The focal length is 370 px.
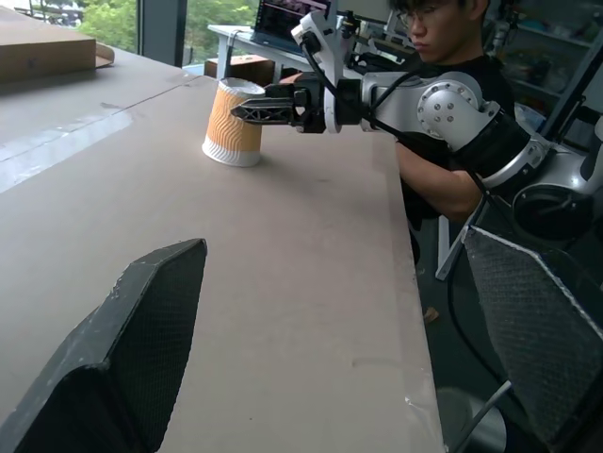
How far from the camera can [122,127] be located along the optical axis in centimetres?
43.1

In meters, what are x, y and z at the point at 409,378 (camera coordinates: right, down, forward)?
(0.069, 0.098, 0.239)

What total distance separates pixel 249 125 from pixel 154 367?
0.364 meters

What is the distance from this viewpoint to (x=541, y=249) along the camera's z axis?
0.074 m

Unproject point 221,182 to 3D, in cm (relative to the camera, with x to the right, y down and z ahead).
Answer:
(-8.3, -4.6, 38.7)

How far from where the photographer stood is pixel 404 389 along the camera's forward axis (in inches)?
9.12

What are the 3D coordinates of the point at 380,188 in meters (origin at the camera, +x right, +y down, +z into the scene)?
(0.098, -0.049, 0.472)

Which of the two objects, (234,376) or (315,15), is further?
(315,15)

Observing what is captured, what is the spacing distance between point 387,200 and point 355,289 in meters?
0.179

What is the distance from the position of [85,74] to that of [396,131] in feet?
1.537

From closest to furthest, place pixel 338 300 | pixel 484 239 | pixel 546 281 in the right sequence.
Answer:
pixel 546 281 < pixel 484 239 < pixel 338 300

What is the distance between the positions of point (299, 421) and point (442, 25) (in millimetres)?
811

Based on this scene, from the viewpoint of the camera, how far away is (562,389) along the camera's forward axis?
2.48 inches

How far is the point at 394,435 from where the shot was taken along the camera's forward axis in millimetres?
205

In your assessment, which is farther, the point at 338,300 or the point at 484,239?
the point at 338,300

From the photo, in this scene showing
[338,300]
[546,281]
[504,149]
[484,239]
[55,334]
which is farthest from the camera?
[504,149]

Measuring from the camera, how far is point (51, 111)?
0.417 m

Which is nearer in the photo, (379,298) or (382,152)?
(379,298)

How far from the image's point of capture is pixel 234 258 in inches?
11.53

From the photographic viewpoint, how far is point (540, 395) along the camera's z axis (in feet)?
0.220

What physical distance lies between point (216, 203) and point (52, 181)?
138 millimetres

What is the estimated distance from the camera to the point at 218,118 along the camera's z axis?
401 millimetres
